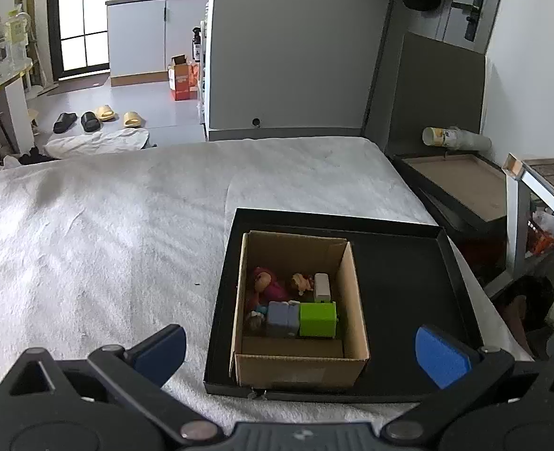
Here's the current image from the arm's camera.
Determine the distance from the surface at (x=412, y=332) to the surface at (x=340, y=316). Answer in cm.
12.5 cm
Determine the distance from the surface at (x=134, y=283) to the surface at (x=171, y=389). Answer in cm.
18.2 cm
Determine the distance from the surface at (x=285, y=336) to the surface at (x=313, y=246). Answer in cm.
12.2 cm
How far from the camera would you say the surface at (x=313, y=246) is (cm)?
38.2 cm
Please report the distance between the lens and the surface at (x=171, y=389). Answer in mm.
303 mm
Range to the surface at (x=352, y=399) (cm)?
29.7 cm
